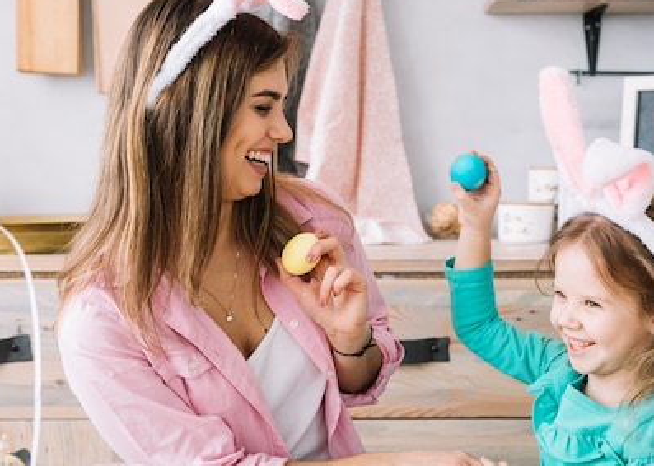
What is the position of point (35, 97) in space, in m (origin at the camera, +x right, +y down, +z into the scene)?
(-0.71, -0.33, 2.76)

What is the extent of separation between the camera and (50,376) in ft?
7.30

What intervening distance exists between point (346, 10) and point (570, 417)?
1328 mm

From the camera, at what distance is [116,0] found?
2684 mm

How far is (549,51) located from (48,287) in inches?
51.5

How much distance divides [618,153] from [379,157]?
1297mm

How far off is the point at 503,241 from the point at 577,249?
0.97m

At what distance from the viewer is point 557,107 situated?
57.1 inches

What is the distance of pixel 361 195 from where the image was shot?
8.49ft

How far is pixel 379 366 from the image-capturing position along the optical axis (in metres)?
1.70

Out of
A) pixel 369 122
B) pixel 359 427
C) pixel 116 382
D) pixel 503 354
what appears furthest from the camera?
pixel 369 122

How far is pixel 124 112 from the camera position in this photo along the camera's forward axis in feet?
5.00

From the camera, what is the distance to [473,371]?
2.21 meters

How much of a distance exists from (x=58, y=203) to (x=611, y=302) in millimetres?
1645

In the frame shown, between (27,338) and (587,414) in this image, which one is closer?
(587,414)

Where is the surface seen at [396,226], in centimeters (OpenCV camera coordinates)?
(16, -2, 257)

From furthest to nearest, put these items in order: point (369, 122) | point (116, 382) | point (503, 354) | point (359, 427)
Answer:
point (369, 122), point (359, 427), point (503, 354), point (116, 382)

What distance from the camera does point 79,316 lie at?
4.81ft

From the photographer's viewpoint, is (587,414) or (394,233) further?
(394,233)

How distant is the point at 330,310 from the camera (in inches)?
63.7

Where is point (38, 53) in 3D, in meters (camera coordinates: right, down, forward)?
(-0.68, -0.42, 2.70)

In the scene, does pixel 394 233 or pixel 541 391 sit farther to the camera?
pixel 394 233

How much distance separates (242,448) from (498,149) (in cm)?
143
